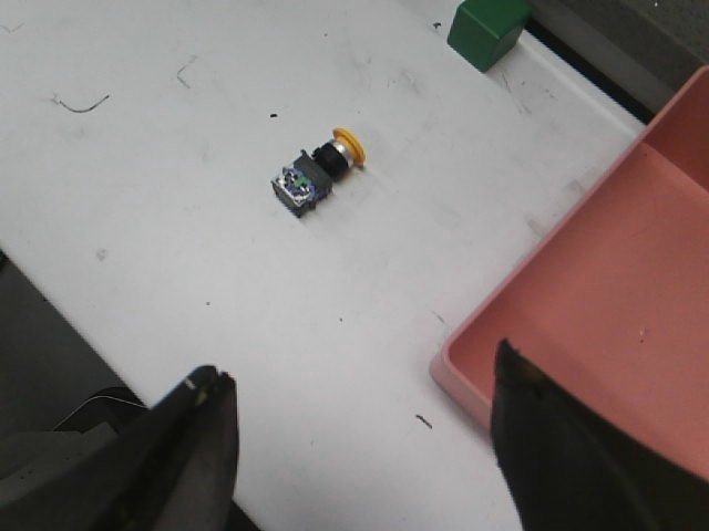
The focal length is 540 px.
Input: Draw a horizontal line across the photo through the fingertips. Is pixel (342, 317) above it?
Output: Yes.
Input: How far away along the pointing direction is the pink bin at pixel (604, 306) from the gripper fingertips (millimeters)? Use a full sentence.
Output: The forward distance from the fingertips along the approach axis to the pink bin at pixel (604, 306) is 308 millimeters.
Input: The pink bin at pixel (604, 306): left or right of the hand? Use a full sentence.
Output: To bring the tool in line with the pink bin at pixel (604, 306), nudge it right.
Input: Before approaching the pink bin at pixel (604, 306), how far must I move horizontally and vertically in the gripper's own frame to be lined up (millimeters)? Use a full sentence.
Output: To center the pink bin at pixel (604, 306) on the tool axis, the gripper moves 201 millimeters to the right and 128 millimeters down.
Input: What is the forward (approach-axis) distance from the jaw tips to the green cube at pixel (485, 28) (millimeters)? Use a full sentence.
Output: The remaining forward travel before the fingers are even with the green cube at pixel (485, 28) is 411 millimeters.
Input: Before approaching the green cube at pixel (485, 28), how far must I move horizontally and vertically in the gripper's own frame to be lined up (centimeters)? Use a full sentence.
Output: Aligning the claw with the green cube at pixel (485, 28) in the gripper frame takes 10.9 centimeters to the right and 8.6 centimeters up.
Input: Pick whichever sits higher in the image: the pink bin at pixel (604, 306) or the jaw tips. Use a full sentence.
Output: The pink bin at pixel (604, 306) is higher in the image.
